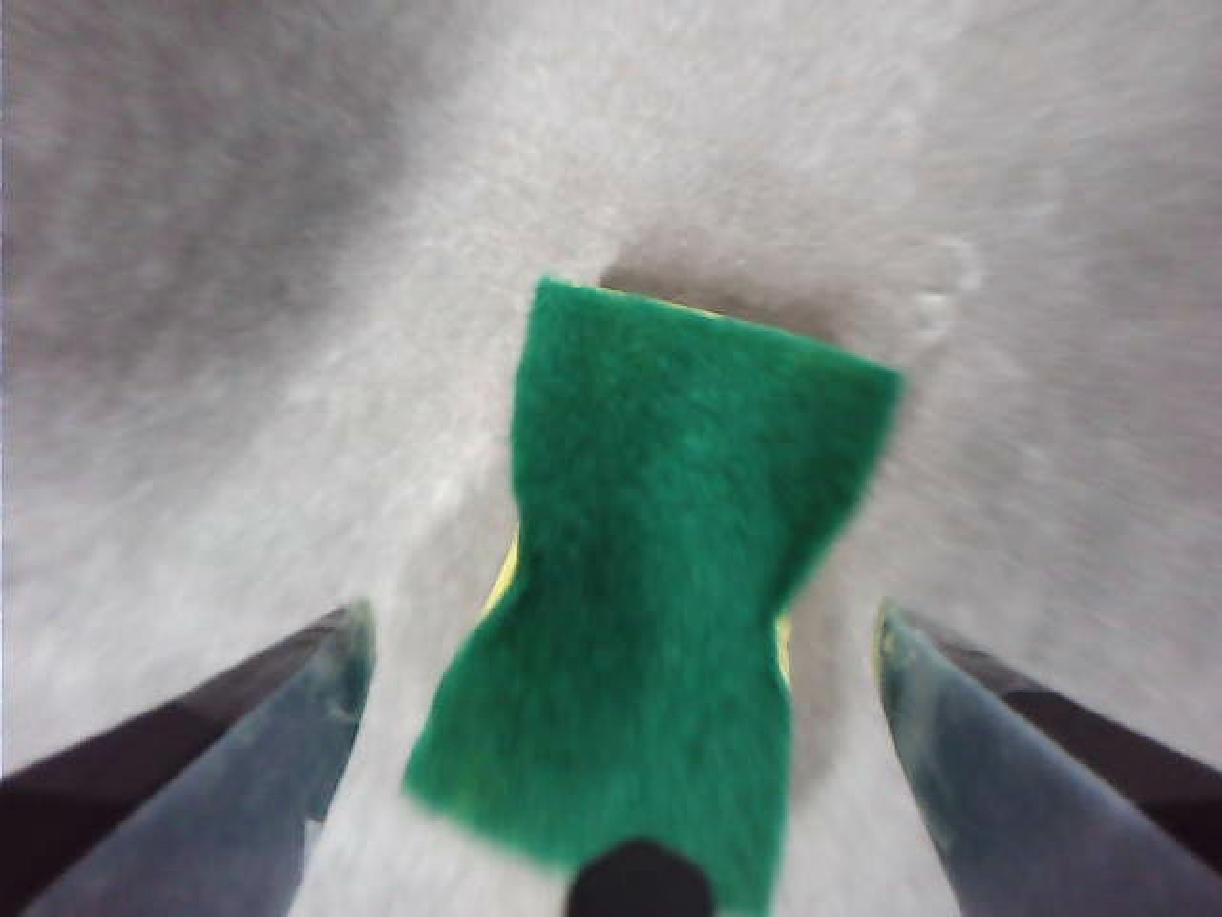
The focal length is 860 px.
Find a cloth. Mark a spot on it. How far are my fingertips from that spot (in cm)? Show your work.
Where the fingertips would meet: at (625, 622), depth: about 13.4 cm
Cloth: at (661, 593), depth: about 14.9 cm
Ahead = object depth - fingertip depth = 14.9 - 13.4 = 1.5 cm
Right of the fingertips: about 0.6 cm
Down from the fingertips: about -0.2 cm
Straight-line distance = sqrt(ahead^2 + right^2 + down^2) = sqrt(1.5^2 + 0.6^2 + (-0.2)^2) = 1.6 cm
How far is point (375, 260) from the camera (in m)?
0.190
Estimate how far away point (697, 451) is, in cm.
14.7
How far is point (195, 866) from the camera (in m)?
0.086
